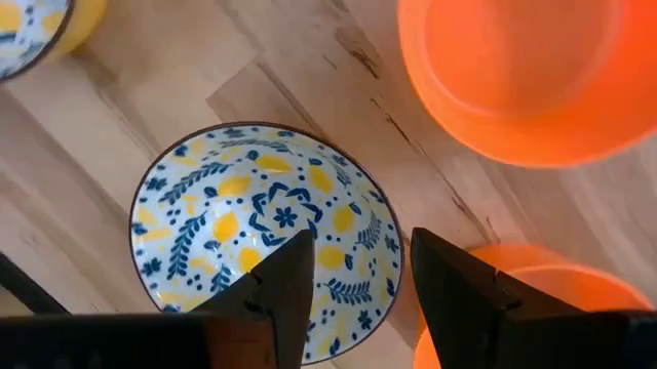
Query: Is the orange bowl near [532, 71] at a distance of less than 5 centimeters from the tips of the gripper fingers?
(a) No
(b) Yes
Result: a
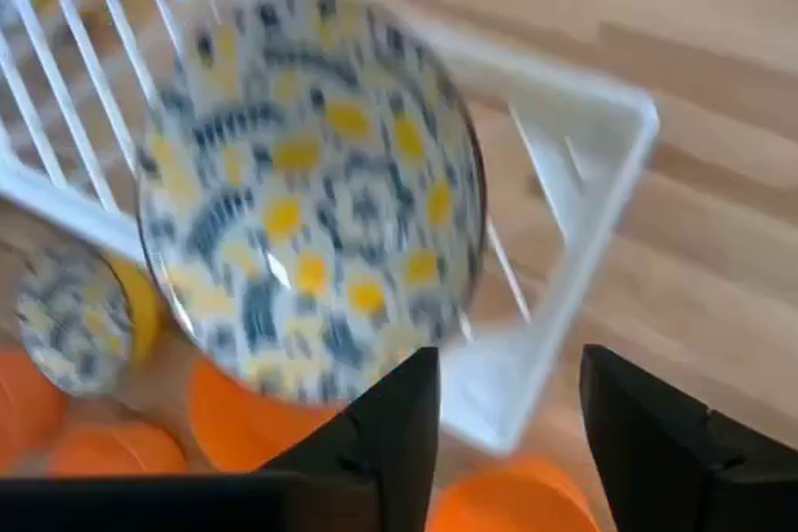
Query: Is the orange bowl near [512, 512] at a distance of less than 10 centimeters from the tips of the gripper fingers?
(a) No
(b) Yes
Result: a
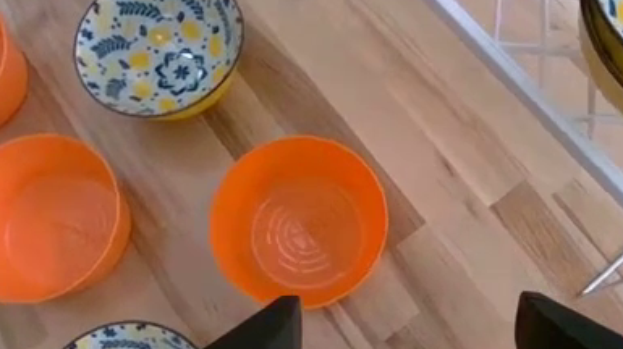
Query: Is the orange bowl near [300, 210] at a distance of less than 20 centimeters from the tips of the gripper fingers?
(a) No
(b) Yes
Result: a
